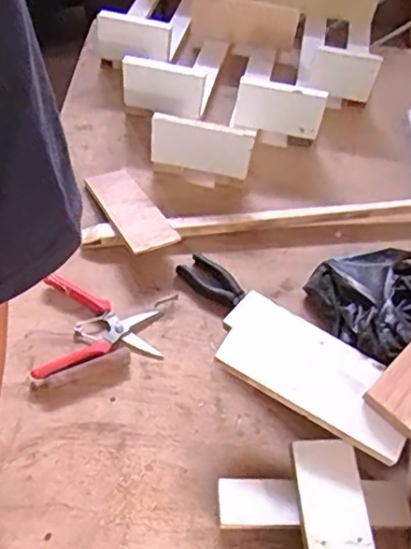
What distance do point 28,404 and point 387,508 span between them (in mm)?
416

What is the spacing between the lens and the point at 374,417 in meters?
0.608

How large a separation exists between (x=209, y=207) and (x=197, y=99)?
0.608ft

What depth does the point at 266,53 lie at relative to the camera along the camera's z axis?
42.92 inches

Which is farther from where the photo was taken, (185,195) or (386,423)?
(185,195)

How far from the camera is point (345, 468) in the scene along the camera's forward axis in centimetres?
60.6

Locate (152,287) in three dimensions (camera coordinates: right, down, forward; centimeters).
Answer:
(-7.1, 1.8, 77.0)

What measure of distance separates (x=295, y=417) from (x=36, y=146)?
46.6 centimetres

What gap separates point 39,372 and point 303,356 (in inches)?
12.02

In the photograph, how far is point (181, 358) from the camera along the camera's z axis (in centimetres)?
70.9

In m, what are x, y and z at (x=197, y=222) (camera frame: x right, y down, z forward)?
(-0.012, -0.075, 0.833)

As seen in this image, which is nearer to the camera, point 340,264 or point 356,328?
point 356,328

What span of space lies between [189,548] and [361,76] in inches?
30.38

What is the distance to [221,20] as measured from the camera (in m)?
1.091

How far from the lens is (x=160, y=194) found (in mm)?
915

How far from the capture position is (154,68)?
930mm

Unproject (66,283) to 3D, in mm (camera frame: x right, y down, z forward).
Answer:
(-182, 12, 745)

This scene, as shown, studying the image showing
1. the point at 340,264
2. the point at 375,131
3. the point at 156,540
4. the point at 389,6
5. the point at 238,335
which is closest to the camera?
the point at 156,540

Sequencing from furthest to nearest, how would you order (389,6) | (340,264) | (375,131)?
(389,6) → (375,131) → (340,264)

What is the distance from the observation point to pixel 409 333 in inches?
27.14

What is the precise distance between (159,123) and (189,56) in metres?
0.323

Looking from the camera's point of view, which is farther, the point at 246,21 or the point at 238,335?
the point at 246,21

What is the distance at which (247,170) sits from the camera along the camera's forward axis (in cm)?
88.4
